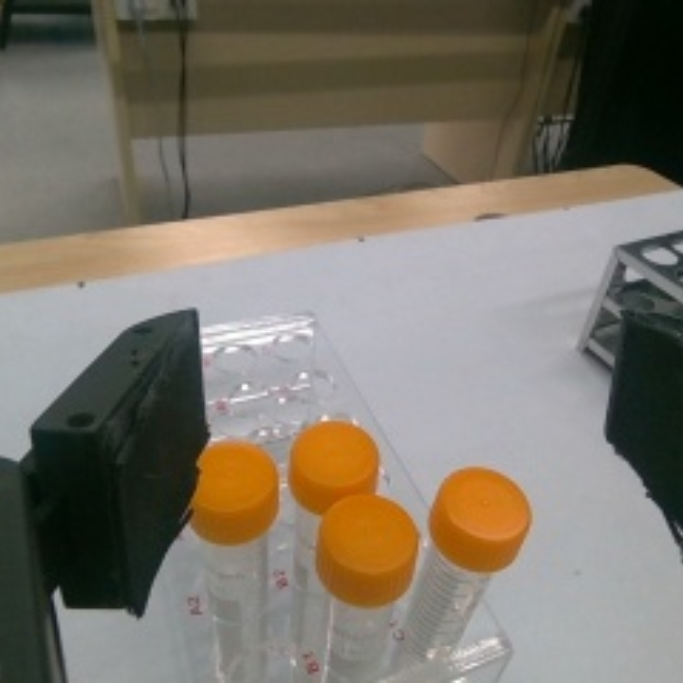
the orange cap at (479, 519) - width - 20mm.
